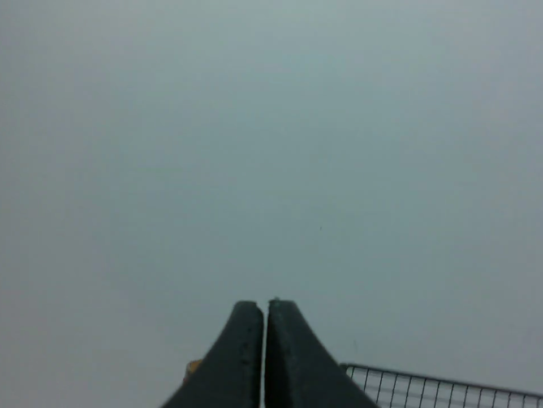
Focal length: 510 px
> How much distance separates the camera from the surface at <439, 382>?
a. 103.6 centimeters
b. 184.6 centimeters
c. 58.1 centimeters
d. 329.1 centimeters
c. 58.1 centimeters
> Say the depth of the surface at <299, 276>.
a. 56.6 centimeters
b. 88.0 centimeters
a. 56.6 centimeters
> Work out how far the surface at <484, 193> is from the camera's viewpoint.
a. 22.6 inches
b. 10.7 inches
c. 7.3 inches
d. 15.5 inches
a. 22.6 inches
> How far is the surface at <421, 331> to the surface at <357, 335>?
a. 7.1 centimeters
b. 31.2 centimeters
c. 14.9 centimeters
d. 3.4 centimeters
a. 7.1 centimeters
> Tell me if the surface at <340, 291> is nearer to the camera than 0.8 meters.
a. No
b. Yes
b. Yes
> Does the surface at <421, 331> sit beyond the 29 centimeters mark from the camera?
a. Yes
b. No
a. Yes
